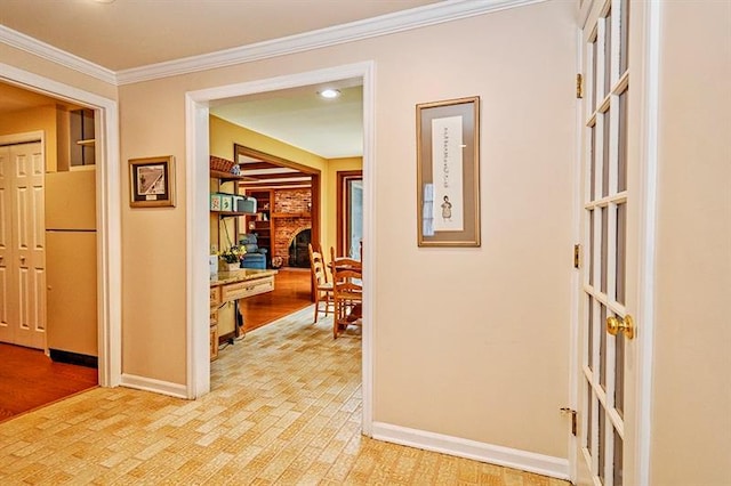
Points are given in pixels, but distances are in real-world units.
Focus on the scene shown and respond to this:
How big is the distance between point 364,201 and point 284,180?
921cm

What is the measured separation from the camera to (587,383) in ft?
5.62

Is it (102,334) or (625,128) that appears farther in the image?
(102,334)

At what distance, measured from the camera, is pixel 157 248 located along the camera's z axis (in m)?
2.89

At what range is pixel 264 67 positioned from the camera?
2.54m

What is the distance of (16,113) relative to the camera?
4023mm

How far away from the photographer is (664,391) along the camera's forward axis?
0.88m

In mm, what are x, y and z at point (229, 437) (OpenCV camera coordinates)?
(-789, 1126, 2287)

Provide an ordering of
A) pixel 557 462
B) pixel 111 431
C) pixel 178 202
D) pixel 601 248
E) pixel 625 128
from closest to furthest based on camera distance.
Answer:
1. pixel 625 128
2. pixel 601 248
3. pixel 557 462
4. pixel 111 431
5. pixel 178 202

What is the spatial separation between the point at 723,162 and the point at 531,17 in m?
1.62

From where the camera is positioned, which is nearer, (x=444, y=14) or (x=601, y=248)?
(x=601, y=248)

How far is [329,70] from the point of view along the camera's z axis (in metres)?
2.35

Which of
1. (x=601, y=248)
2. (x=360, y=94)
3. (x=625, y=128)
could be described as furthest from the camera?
(x=360, y=94)

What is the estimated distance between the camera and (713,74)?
0.68m

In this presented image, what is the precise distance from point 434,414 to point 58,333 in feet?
11.5

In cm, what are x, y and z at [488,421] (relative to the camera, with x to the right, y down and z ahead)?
(64, 93, 205)

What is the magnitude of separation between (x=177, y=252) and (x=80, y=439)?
123 centimetres

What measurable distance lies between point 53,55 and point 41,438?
2367 mm

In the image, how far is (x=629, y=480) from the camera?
1048 millimetres

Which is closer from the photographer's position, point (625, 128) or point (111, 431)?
point (625, 128)

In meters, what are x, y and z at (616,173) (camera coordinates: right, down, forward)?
(0.85, -0.24, 1.35)

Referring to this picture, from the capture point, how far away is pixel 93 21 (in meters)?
2.20

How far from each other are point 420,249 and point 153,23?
6.45 feet
